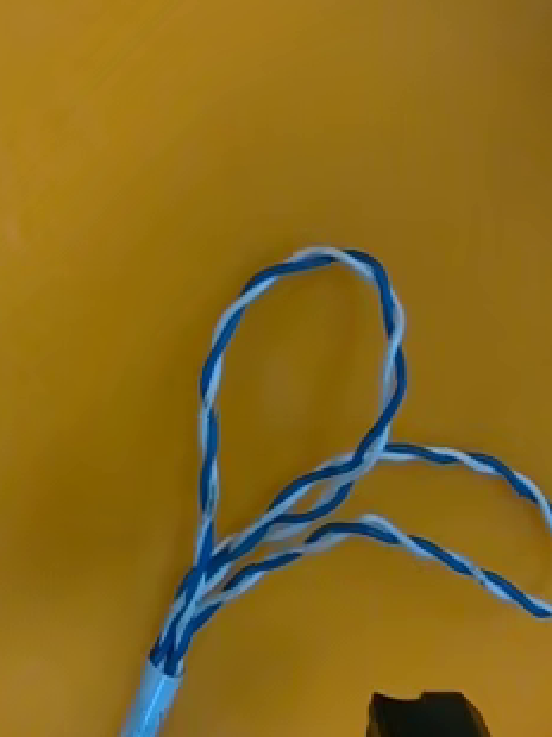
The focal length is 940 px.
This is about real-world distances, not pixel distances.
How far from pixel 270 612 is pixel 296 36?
0.259ft

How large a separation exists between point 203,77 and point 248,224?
0.74 inches

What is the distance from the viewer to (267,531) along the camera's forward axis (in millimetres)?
130

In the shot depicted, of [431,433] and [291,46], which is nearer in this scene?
[291,46]

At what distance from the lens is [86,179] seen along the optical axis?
110mm

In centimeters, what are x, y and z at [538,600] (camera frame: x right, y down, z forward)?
(3.7, 3.3, 14.3)

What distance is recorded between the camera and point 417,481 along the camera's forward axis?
0.438 ft

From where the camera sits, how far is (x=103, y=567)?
130 millimetres

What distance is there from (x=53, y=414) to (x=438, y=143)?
0.195ft

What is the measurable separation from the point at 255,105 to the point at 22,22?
2.9 cm

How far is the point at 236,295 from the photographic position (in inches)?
4.67

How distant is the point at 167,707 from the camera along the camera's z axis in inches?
5.40

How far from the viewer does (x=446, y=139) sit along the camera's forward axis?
4.56 inches

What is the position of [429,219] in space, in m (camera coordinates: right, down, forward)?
(0.019, -0.019, 0.120)

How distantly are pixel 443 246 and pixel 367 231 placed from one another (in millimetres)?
10

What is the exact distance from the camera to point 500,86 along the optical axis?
0.376 feet

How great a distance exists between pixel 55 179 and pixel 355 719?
0.300 ft

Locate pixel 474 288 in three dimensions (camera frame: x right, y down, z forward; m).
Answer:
(0.025, -0.011, 0.124)

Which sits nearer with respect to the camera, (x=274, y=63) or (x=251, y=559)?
(x=274, y=63)

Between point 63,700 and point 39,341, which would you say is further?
point 63,700

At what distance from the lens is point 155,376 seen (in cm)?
12.1
